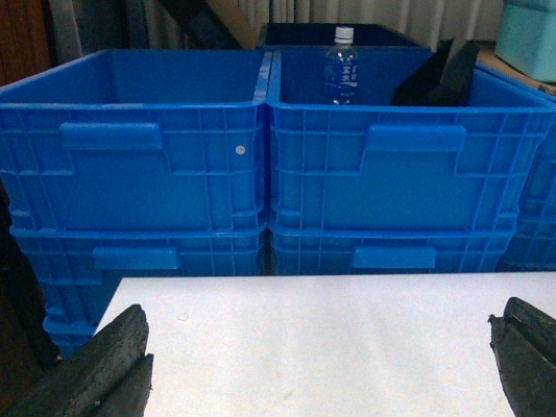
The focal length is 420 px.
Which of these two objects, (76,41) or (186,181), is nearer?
(186,181)

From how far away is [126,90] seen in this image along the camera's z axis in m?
0.81

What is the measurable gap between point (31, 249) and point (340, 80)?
0.54 m

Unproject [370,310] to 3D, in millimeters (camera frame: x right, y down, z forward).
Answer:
(103, 113, 464)

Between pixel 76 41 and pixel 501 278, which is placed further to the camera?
pixel 76 41

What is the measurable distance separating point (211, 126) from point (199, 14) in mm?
890

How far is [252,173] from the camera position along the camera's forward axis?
0.47 m

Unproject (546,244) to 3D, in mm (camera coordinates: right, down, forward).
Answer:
(362, 49, 558)

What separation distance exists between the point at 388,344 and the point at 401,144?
0.21 meters

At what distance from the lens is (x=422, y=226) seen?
1.673ft

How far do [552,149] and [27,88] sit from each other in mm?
639

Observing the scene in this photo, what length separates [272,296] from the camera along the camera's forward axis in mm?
487

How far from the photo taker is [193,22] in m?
1.20

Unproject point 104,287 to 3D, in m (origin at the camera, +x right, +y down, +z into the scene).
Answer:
(-0.224, 0.102, 0.548)

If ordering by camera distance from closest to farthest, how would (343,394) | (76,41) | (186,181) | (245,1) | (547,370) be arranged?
(547,370), (343,394), (186,181), (76,41), (245,1)

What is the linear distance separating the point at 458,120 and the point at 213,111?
25.5 cm

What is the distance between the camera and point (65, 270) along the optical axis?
1.770 feet

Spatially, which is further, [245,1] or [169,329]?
[245,1]

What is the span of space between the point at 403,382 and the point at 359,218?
19.5 cm

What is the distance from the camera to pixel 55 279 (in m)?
0.55

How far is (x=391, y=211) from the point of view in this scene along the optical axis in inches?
19.64

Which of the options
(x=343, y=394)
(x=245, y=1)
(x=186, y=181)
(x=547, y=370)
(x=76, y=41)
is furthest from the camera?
(x=245, y=1)

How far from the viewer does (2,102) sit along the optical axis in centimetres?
48.3
